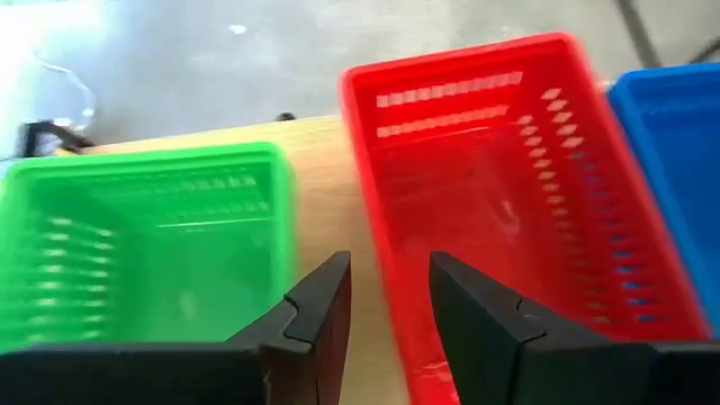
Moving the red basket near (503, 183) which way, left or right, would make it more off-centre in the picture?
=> Right
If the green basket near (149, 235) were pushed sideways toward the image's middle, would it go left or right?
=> Right
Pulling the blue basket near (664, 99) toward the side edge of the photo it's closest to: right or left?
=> Right
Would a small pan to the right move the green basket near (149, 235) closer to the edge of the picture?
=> Yes
